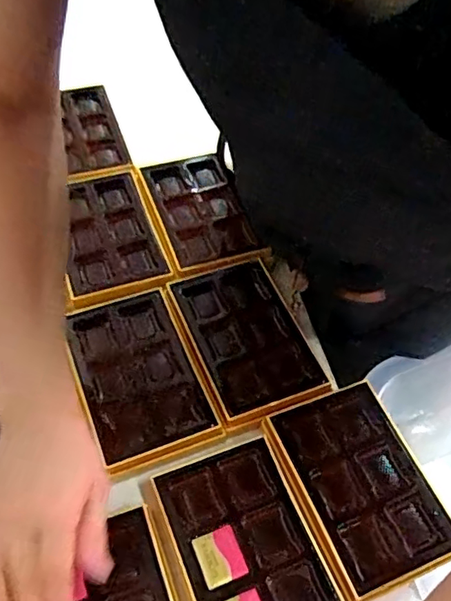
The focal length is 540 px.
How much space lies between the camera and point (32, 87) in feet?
1.249

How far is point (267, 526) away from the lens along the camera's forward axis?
39.8 cm

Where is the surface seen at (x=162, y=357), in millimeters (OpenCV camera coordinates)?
(-56, 58, 506)

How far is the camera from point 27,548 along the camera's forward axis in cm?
31.8

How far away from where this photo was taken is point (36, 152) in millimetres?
389

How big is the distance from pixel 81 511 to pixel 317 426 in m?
0.211

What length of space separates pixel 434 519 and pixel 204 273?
1.053 feet

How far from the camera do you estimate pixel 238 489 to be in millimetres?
418

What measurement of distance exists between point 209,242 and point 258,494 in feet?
0.923

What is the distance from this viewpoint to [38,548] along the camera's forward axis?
319 mm

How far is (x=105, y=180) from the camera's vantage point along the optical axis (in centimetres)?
65.1

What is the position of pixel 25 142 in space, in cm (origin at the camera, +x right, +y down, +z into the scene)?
(-12.7, -9.7, 38.7)

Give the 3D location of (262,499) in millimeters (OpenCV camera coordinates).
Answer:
(30, 162, 412)

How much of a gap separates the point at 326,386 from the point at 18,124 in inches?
12.08

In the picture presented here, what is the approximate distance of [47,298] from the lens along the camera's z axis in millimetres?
378

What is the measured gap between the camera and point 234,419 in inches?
17.93
